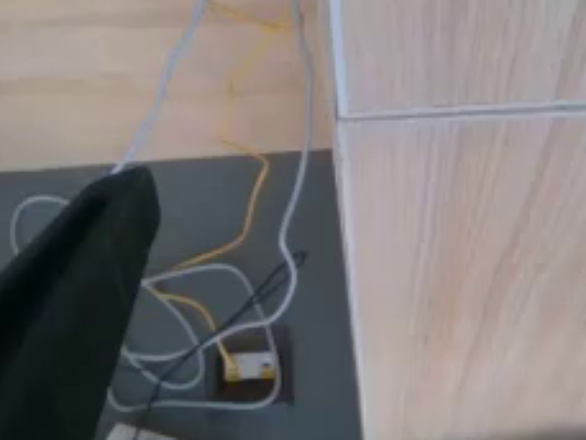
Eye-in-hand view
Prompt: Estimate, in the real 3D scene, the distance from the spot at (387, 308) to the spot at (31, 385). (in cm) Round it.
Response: About 45 centimetres

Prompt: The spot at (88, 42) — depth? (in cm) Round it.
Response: About 97 centimetres

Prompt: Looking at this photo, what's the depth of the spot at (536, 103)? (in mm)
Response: About 345 millimetres

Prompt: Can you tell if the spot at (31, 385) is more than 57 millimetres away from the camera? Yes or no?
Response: Yes

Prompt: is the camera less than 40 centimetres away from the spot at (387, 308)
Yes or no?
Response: No

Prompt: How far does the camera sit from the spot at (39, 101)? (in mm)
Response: About 1052 millimetres

